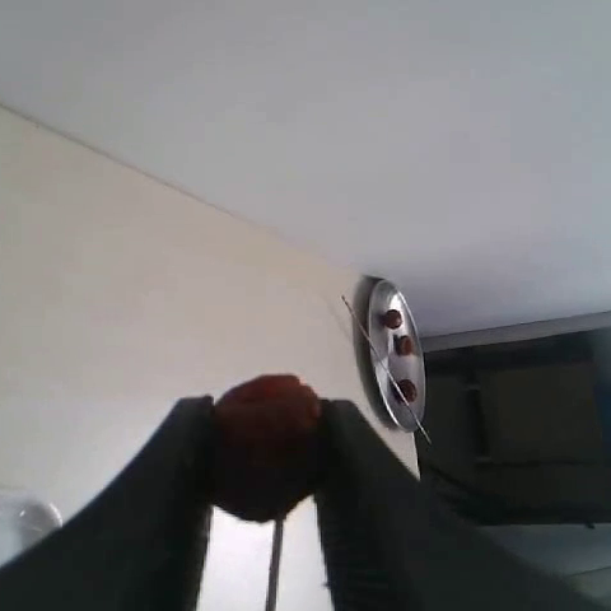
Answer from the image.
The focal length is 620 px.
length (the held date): 2.5 cm
